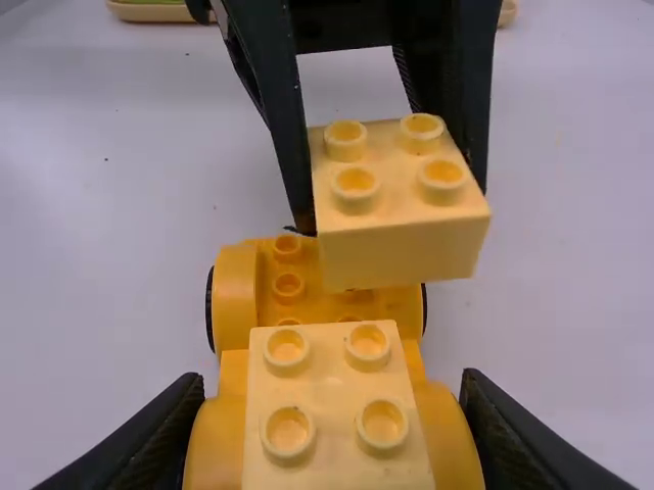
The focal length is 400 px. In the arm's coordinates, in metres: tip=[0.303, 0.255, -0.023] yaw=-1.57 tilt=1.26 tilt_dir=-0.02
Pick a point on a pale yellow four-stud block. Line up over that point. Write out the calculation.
Pale yellow four-stud block: at (330, 407)
Where the gripper would land: (331, 396)
Offset right in the picture ≈ -0.001 m
Offset up in the picture ≈ -0.013 m
Picture right, in the arm's axes = (cos(yaw), sin(yaw)) = (cos(-1.57), sin(-1.57)) = (0.001, -1.000)
Picture up, in the arm's axes = (-sin(yaw), cos(yaw)) = (1.000, 0.001)
Move = offset right × picture right + offset up × picture up = -0.001 × (0.001, -1.000) + (-0.013) × (1.000, 0.001) = (-0.013, 0.001) m
Goal = tip + move = (0.303, 0.255) + (-0.013, 0.001) = (0.290, 0.256) m
Distance to move = √((-0.013)² + 0.001²) = 0.013 m
Lined up to begin with (within 0.02 m)? 0.013 < 0.02, so yes
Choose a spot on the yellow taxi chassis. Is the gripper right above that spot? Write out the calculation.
Yellow taxi chassis: at (236, 296)
Where the gripper would land: (331, 396)
Offset right in the picture ≈ -0.024 m
Offset up in the picture ≈ 0.020 m
Picture right, in the arm's axes = (cos(yaw), sin(yaw)) = (cos(-1.57), sin(-1.57)) = (0.001, -1.000)
Picture up, in the arm's axes = (-sin(yaw), cos(yaw)) = (1.000, 0.001)
Move = offset right × picture right + offset up × picture up = -0.024 × (0.001, -1.000) + 0.020 × (1.000, 0.001) = (0.020, 0.024) m
Goal = tip + move = (0.303, 0.255) + (0.020, 0.024) = (0.323, 0.279) m
Distance to move = √(0.020² + 0.024²) = 0.031 m
Lined up (within 0.02 m)? 0.031 ≥ 0.02, so no
